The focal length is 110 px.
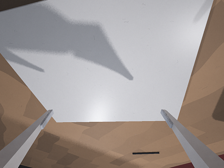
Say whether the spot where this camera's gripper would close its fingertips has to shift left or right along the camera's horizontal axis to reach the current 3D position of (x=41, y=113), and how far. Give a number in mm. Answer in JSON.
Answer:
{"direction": "left", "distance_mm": 165}

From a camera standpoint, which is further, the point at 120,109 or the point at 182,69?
the point at 120,109

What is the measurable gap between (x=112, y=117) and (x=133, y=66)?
0.365ft

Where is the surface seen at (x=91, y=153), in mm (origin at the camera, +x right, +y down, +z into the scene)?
(-70, 240, 371)

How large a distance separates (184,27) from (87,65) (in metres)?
0.111

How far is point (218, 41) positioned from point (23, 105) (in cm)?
36.0

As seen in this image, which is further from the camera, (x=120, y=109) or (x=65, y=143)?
(x=65, y=143)

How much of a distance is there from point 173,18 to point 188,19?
0.043ft

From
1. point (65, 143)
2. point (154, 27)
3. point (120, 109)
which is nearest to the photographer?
point (154, 27)

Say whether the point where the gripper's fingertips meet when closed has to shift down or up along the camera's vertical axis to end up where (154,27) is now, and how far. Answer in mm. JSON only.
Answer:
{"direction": "up", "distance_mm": 83}

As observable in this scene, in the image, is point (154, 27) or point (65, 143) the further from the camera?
point (65, 143)

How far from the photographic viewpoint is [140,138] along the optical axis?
0.276m

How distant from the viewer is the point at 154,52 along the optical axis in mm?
120

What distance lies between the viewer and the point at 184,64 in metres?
0.125

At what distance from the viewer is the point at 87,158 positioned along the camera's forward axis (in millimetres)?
407

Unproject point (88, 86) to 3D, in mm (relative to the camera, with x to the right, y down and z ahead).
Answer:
(-35, 4, 160)

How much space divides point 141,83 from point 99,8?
98 mm

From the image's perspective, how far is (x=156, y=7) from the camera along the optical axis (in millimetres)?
96

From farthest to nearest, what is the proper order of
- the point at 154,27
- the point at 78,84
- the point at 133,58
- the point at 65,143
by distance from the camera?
the point at 65,143 > the point at 78,84 > the point at 133,58 > the point at 154,27

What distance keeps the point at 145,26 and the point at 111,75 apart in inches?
2.69

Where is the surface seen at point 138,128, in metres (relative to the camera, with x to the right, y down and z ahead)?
(0.063, 0.104, 0.250)

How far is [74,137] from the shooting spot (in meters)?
0.314

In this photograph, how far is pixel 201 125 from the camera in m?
0.220

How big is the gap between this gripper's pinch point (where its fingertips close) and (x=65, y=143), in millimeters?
323

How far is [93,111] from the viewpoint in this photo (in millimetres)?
196

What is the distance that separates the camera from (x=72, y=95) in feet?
0.577

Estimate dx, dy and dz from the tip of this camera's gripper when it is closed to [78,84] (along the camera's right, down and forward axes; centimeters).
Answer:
(-4.6, -2.6, 5.2)
